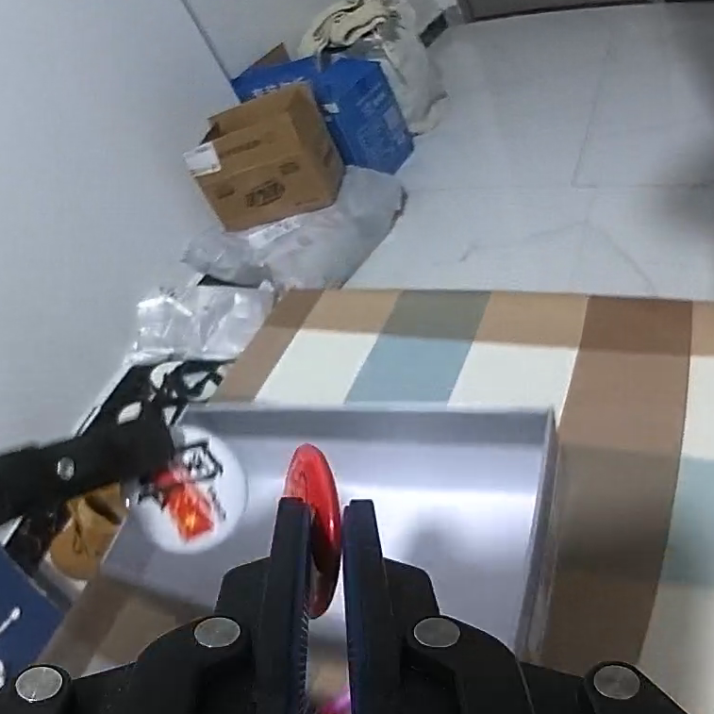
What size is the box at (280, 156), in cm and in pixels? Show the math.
True span ≈ 28.6 cm
Edge pixels: (203, 192), (328, 134)
Span in the image = √((328 - 203)² + (192 - 134)²) = 138 px
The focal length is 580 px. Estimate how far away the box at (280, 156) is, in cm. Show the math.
Depth = focal length × true span / span in the image = 580 × 28.6 / 138 = 120.2 cm
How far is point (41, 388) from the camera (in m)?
1.008
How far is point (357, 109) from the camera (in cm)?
124.4
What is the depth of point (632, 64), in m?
1.368
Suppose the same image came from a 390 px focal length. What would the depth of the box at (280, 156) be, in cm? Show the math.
Depth = focal length × true span / span in the image = 390 × 28.6 / 138 = 80.8 cm
